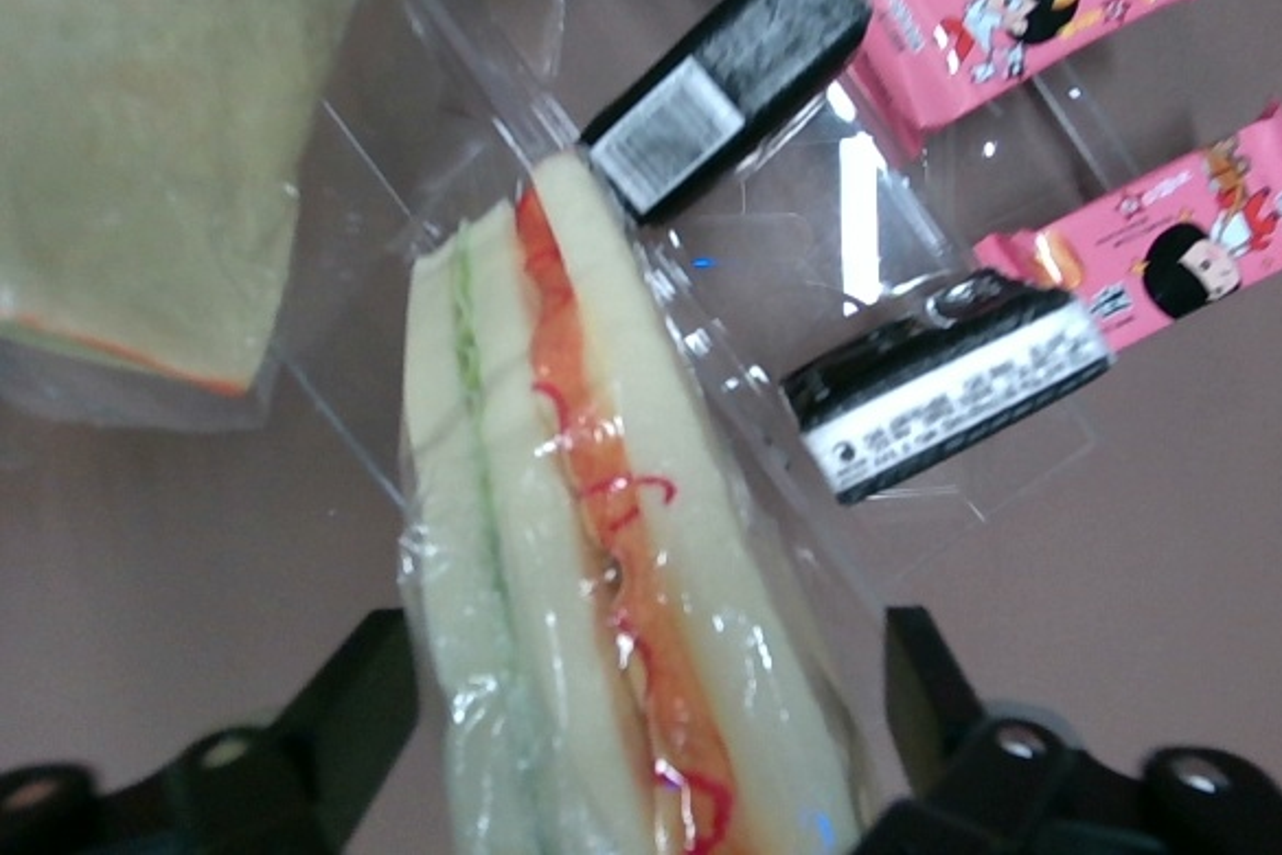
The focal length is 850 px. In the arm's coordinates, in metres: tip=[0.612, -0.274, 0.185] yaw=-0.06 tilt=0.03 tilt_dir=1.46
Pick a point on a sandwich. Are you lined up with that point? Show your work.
Sandwich: pixel (592, 551)
Spot straight below the gripper: (657, 620)
Offset right in the image ≈ -0.006 m
Offset up in the image ≈ 0.024 m
Image right, in the arm's axes = (cos(yaw), sin(yaw)) = (cos(-0.06), sin(-0.06)) = (0.998, -0.060)
Image up, in the arm's axes = (-sin(yaw), cos(yaw)) = (0.060, 0.998)
Move = offset right × image right + offset up × image up = -0.006 × (0.998, -0.060) + 0.024 × (0.060, 0.998) = (-0.005, 0.024) m
Target = tip + move = (0.612, -0.274) + (-0.005, 0.024) = (0.607, -0.250) m
Length of the move = √((-0.005)² + 0.024²) = 0.025 m
Lined up (within 0.02 m)? 0.025 ≥ 0.02, so no
